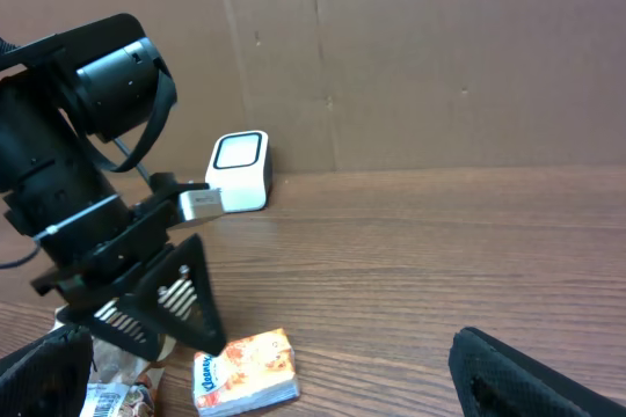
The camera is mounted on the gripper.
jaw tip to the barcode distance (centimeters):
24
